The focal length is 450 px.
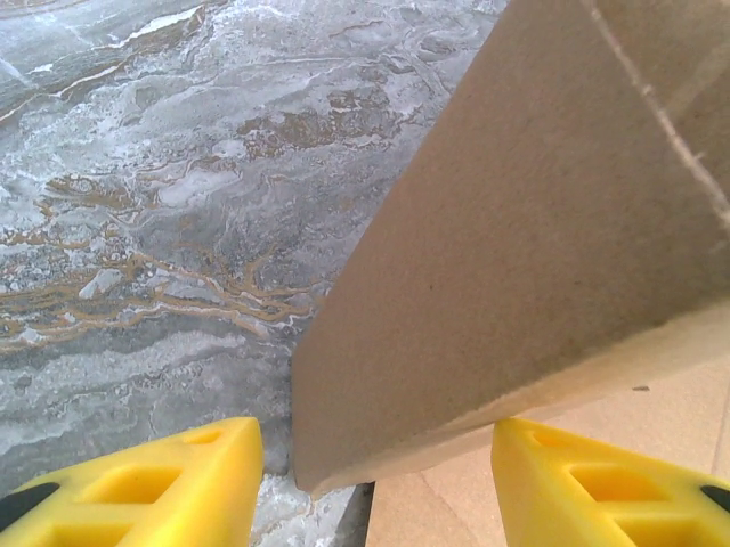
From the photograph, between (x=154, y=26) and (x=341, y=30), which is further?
(x=341, y=30)

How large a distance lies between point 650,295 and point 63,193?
0.208 metres

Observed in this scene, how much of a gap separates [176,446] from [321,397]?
0.074 meters

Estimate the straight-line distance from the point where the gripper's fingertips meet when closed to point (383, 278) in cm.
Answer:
3.8

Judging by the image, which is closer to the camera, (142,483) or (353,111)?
(142,483)

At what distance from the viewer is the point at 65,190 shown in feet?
0.597

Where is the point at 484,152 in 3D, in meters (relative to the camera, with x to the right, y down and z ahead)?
(0.019, -0.021, 0.076)

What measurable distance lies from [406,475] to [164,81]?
22.5 centimetres

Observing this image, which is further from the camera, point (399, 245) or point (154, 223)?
point (154, 223)

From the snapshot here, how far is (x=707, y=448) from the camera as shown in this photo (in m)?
0.264

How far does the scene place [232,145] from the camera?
9.05 inches

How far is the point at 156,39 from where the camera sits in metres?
0.243

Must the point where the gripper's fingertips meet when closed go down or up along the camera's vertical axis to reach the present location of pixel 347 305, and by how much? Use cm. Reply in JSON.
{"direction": "up", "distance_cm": 2.6}

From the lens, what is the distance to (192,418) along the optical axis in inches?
6.36

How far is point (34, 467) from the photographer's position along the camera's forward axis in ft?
0.448

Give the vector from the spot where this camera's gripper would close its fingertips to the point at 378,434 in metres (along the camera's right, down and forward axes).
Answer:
(0.000, 0.003, 0.013)

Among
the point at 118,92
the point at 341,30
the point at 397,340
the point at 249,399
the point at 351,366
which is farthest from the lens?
the point at 341,30

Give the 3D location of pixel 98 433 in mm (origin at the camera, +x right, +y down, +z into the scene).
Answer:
(-91, 53, 148)

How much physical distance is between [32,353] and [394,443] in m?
0.131

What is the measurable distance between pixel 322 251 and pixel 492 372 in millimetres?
160

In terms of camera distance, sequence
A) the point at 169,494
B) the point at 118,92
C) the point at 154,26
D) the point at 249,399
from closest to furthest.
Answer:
1. the point at 169,494
2. the point at 249,399
3. the point at 118,92
4. the point at 154,26

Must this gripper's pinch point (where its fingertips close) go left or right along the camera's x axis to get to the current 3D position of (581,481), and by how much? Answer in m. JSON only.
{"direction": "right", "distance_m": 0.031}

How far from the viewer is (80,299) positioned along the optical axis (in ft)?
0.541

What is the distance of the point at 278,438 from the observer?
17.1 centimetres

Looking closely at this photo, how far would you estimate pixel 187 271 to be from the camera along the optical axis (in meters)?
0.187

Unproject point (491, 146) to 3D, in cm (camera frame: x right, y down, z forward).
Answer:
(2.0, -2.1, 7.4)

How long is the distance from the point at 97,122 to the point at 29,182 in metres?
0.044
